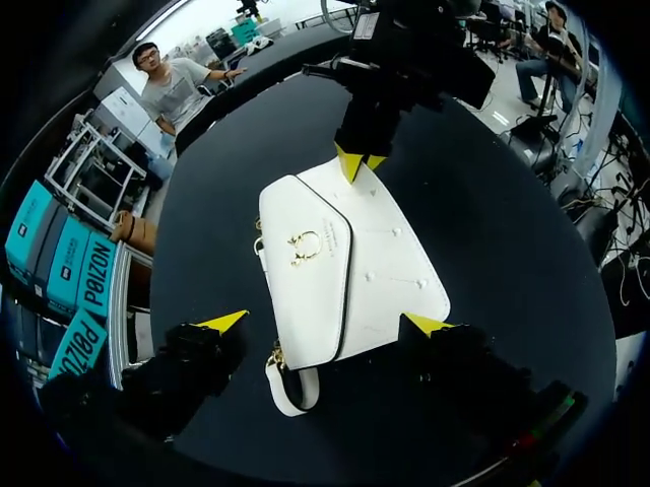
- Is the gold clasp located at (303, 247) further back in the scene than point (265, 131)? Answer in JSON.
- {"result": false}
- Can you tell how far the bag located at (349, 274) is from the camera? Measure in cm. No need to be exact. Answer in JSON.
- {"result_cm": 16}
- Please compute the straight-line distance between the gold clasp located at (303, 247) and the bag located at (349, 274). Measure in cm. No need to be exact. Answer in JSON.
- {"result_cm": 5}
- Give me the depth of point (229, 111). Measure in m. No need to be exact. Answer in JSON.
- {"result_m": 1.17}
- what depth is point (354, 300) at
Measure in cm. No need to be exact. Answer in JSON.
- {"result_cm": 15}
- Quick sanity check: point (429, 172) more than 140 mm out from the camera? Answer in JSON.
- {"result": true}
